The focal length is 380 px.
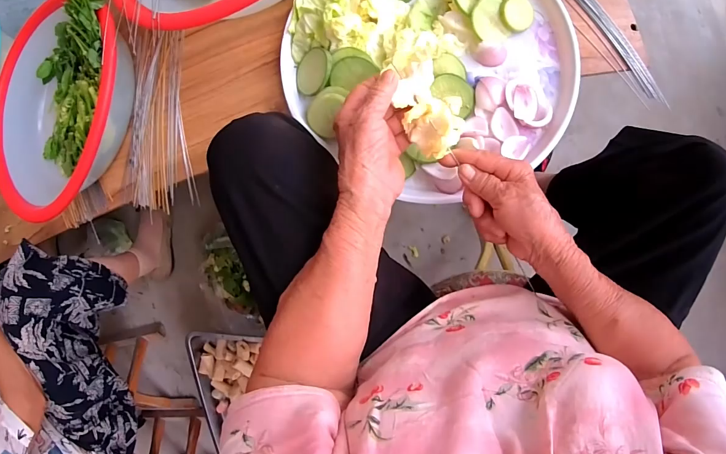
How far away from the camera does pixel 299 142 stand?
350mm

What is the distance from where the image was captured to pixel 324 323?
0.31 metres

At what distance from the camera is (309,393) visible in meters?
0.27

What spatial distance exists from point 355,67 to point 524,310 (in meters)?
0.31

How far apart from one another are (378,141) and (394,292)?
0.15 m

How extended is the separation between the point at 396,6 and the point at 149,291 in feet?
3.02

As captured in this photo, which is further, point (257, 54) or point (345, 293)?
point (257, 54)

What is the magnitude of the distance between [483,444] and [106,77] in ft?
1.82

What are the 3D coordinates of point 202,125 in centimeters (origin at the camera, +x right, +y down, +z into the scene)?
(-22.6, -14.2, 48.4)

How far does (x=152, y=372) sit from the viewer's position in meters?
0.93

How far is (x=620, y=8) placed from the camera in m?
0.36

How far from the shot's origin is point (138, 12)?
350 mm

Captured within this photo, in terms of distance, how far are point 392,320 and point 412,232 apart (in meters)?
0.41

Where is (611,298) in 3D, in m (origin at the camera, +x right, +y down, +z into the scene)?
(0.224, 0.065, 0.283)

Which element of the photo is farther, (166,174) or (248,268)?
(166,174)

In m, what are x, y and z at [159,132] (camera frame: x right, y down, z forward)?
(-0.305, -0.140, 0.493)

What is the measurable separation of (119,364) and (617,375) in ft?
4.06

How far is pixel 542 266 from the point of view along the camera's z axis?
32.1 centimetres

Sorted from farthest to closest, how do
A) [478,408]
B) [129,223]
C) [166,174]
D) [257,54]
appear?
1. [129,223]
2. [166,174]
3. [257,54]
4. [478,408]

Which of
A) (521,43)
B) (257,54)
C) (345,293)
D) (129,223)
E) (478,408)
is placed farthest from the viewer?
(129,223)

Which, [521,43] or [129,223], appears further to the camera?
[129,223]

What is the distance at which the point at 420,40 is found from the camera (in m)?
0.39

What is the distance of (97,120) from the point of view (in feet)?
1.27
